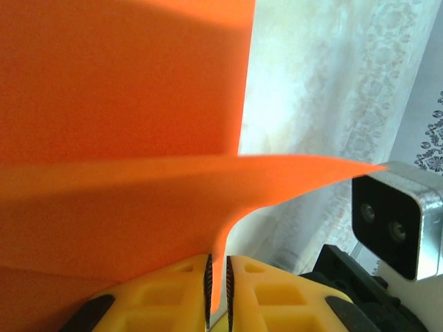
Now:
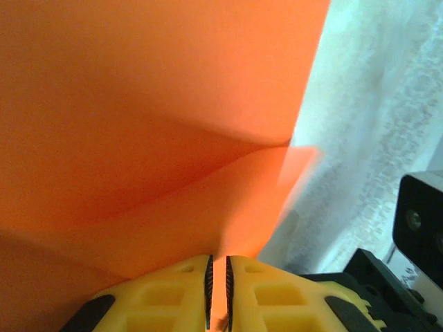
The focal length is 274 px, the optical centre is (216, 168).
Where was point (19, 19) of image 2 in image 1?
out of view
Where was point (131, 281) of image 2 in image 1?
on the gripper
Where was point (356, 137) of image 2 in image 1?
[331, 64]
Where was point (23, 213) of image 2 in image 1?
out of view
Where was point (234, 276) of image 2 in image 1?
on the gripper
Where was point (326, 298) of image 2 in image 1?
on the gripper
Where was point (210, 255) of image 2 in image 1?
on the gripper
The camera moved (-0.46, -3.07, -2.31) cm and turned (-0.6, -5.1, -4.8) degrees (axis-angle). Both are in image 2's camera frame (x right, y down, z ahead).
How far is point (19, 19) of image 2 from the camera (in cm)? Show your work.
Match in image 1: out of view, so can't triangulate
Depth by eye ≈ 3.9 cm
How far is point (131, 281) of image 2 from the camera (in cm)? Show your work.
Match in image 1: it moves with the camera, so can't triangulate
Depth by eye ≈ 7.0 cm
